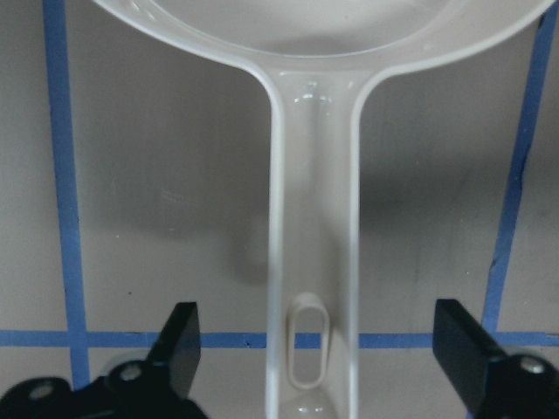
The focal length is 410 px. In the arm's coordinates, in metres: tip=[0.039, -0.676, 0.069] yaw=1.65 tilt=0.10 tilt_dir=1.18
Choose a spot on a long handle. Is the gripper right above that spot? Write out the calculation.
Long handle: pixel (313, 262)
Spot straight below the gripper: (306, 272)
Gap right in the image ≈ 0.003 m
Gap up in the image ≈ 0.005 m
Image right, in the arm's axes = (cos(yaw), sin(yaw)) = (cos(1.65), sin(1.65)) = (-0.079, 0.997)
Image up, in the arm's axes = (-sin(yaw), cos(yaw)) = (-0.997, -0.079)
Move = gap right · image right + gap up · image up = 0.003 · (-0.079, 0.997) + 0.005 · (-0.997, -0.079) = (-0.005, 0.003) m
Target = tip + move = (0.039, -0.676) + (-0.005, 0.003) = (0.034, -0.673) m
Distance to move = √((-0.005)² + 0.003²) = 0.006 m
Lined up (within 0.02 m)? 0.006 < 0.02, so yes
